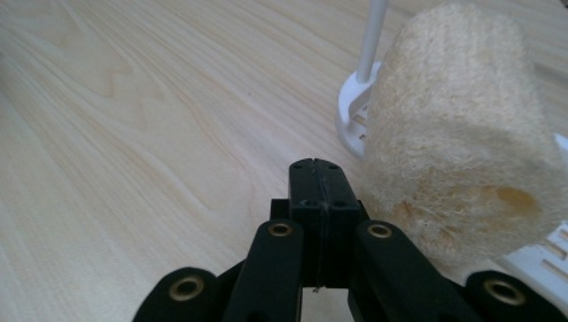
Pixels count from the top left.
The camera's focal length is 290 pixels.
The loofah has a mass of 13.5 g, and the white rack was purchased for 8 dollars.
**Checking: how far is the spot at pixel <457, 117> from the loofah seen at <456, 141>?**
0.3 in

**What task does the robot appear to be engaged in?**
The robot appears to be handling a loofah beside or on a white rack.

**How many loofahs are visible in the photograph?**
There is one loofah visible in the photograph.

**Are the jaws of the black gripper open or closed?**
The jaws of the black gripper are closed.

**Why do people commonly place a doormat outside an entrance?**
People commonly place a doormat outside an entrance so that visitors may wipe dirt from their shoes before entering.

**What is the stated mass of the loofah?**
The stated mass of the loofah is 13.5 g.

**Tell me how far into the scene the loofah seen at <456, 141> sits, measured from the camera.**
3.6 in

